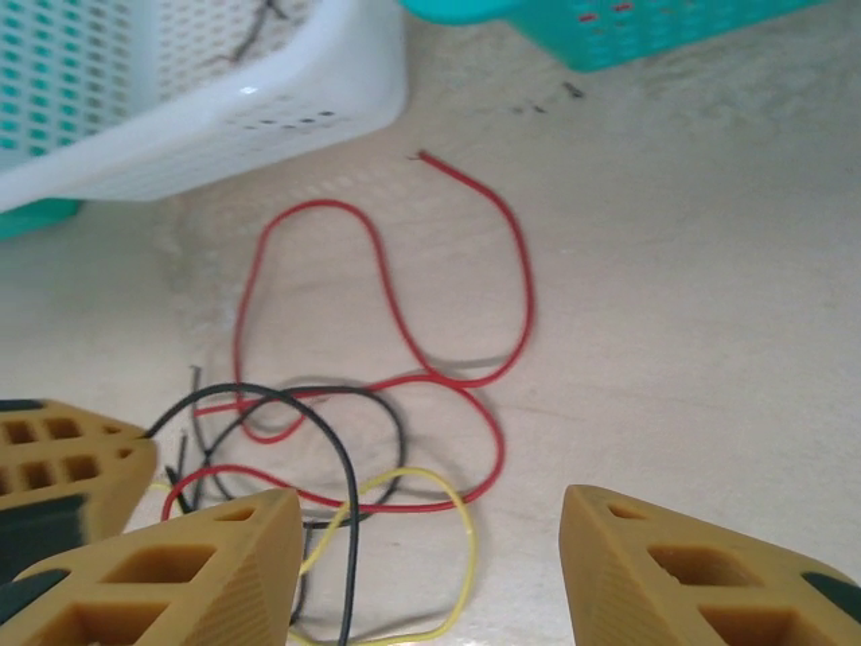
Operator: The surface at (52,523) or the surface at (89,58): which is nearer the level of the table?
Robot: The surface at (89,58).
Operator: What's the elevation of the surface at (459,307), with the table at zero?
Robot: 0.0 centimetres.
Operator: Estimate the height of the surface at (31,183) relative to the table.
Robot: 10.5 centimetres.
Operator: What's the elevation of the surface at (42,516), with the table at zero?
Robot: 13.4 centimetres.
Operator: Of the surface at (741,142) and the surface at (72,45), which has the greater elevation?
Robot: The surface at (72,45).
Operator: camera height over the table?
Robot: 22.4 centimetres.
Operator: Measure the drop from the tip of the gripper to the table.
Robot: 13.6 centimetres.
